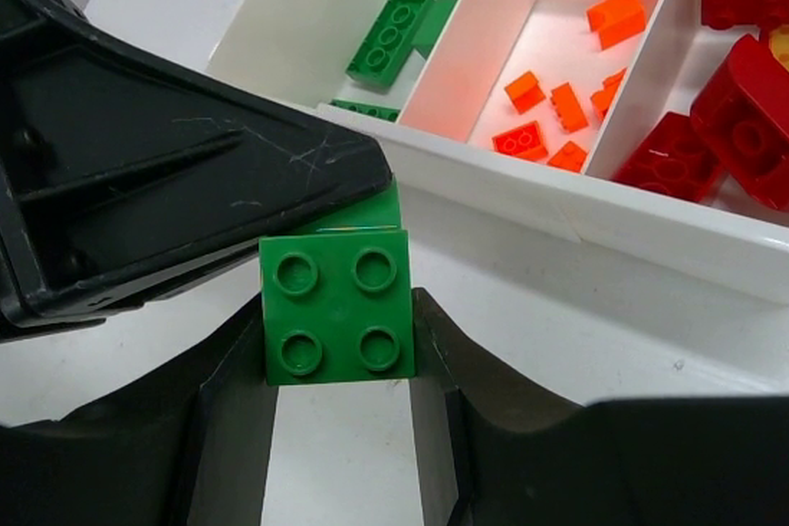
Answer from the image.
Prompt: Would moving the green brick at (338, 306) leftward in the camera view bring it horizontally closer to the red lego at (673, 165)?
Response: No

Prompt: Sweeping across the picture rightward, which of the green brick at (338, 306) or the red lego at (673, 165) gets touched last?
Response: The red lego

